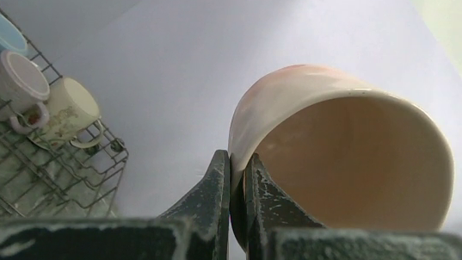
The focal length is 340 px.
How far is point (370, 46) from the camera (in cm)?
82.9
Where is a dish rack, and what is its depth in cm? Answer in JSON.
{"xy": [20, 178], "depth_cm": 54.4}
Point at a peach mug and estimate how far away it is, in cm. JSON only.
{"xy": [359, 156], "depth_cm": 19.4}
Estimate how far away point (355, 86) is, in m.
0.12
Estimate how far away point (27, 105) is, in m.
0.56
